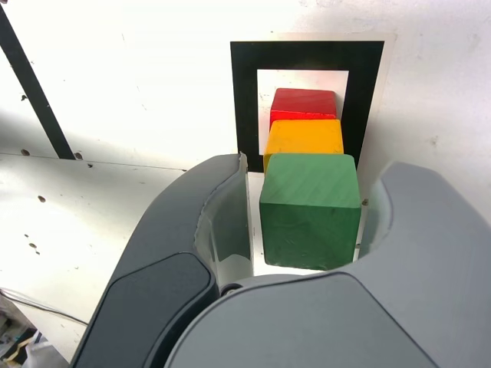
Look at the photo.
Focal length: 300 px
**Question:** With image rows numbered from the top starting at zero, is the row number of the red cube at (292, 103) larger than that of the green cube at (323, 233)?
**Answer:** no

**Question:** If paint floods the photo upward from the bottom, does the yellow cube at (290, 136) stay clear of it longer than the green cube at (323, 233)?
**Answer:** yes

**Question:** Which of the green cube at (323, 233) or the red cube at (292, 103) could the wrist camera touch with a longer straight move?
**Answer:** the red cube

**Question:** Is `depth(the red cube at (292, 103)) - depth(the green cube at (323, 233))` positive or negative?
**Answer:** positive

